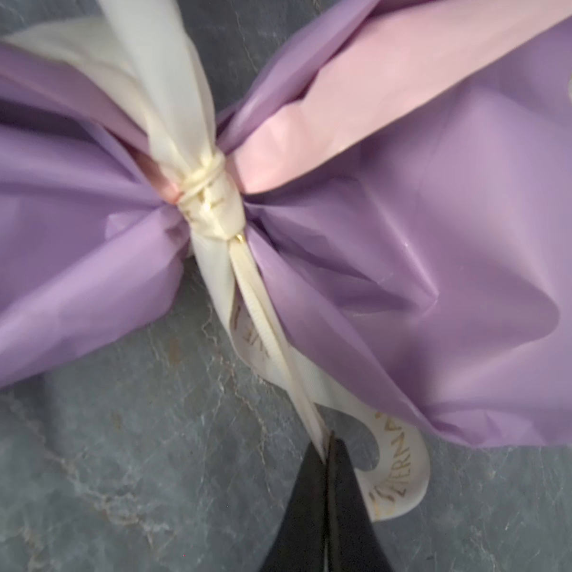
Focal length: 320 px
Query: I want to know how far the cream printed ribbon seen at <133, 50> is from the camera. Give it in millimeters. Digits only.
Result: 63
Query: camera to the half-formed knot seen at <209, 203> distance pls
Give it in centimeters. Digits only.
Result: 7.7
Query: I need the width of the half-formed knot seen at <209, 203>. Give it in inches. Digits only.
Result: 0.6
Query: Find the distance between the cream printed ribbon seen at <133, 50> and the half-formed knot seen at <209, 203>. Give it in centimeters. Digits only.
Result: 3.1
